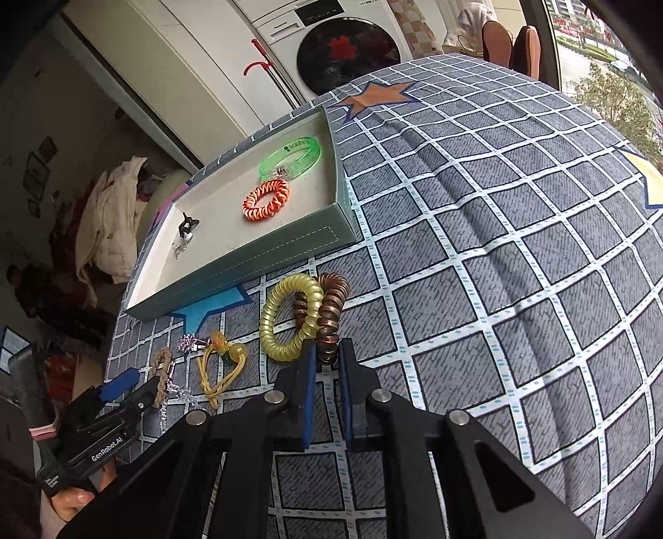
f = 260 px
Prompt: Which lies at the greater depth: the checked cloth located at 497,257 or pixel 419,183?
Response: Pixel 419,183.

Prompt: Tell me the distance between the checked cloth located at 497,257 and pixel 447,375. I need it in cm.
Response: Best guess: 7 centimetres.

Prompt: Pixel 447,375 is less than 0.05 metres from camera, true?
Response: nope

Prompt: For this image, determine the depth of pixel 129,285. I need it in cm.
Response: Estimated at 38 centimetres.

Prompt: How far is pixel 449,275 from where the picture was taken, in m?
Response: I'd say 0.13 metres.

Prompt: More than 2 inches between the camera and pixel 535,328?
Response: yep

